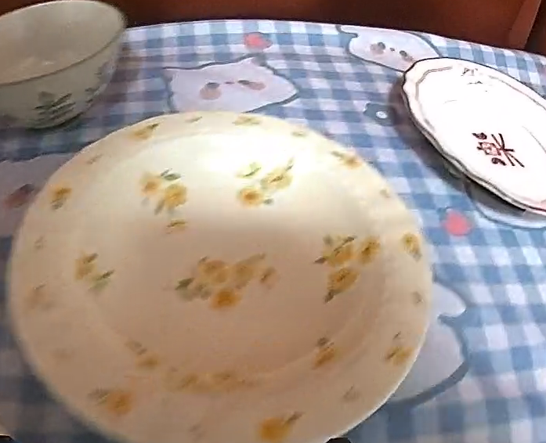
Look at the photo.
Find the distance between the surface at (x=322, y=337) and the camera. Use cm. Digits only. 22.3
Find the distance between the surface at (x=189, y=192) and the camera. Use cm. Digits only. 27.7
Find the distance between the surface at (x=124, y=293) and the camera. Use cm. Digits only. 23.1
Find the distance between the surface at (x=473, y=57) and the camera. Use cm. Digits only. 45.7
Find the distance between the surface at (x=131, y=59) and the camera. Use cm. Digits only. 39.1
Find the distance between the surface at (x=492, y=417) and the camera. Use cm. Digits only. 22.3
